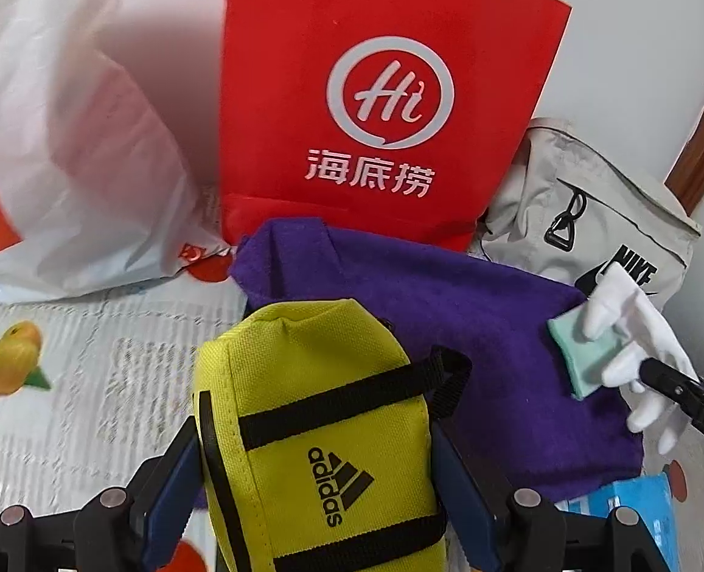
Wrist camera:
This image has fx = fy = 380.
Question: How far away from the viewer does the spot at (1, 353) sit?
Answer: 18.6 cm

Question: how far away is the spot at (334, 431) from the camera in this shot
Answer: 10.5 cm

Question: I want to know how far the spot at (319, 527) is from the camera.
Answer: 9.0 cm

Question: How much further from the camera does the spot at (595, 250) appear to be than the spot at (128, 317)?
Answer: 9.0 cm

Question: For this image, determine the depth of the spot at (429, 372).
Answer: 11.6 cm

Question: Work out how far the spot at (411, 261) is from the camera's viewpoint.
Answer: 32.0 cm

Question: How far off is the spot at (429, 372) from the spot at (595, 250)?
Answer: 32.4 cm

